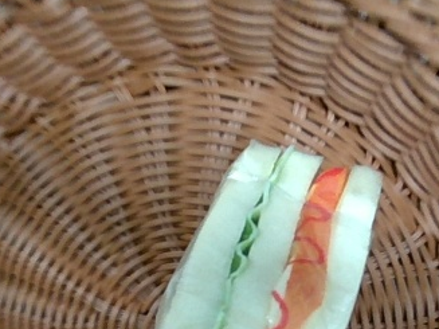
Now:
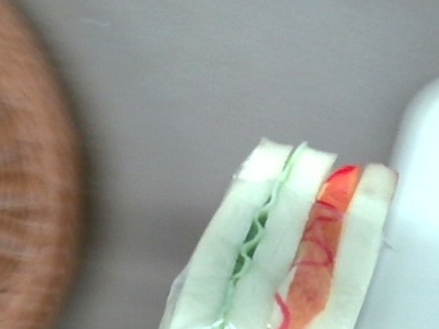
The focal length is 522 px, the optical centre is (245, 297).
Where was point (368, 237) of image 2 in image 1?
moved
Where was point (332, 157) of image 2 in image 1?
moved
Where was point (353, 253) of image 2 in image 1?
moved
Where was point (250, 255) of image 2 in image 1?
moved
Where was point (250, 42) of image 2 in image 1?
out of view
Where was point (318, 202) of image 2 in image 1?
moved
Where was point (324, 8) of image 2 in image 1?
out of view
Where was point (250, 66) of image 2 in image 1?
out of view
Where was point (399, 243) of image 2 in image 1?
out of view
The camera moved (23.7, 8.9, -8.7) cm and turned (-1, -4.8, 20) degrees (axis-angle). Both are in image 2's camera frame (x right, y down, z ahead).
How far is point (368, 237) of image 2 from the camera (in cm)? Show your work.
Match in image 1: it moved, so can't triangulate
Depth ≈ 14.5 cm
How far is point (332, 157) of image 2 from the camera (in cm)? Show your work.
Match in image 1: it moved, so can't triangulate
Depth ≈ 15.1 cm
